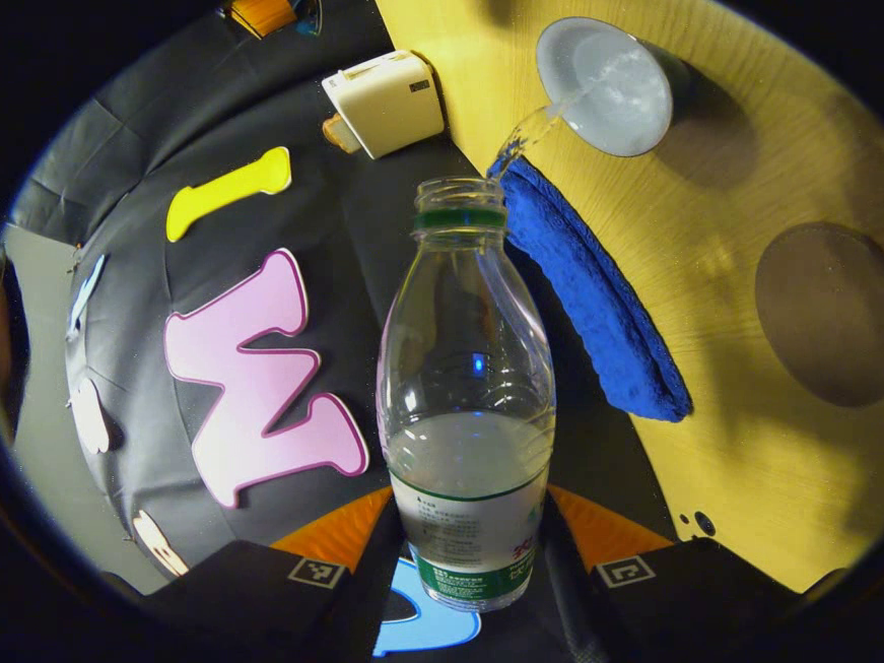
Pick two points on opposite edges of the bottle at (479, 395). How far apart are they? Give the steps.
Actual size ≈ 5.5 cm
Opposite edges: (378, 395), (555, 395)
Size in pixels = 555 − 378 = 177 px
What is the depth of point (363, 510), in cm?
11.0
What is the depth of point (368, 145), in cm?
44.5
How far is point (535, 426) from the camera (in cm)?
9.4
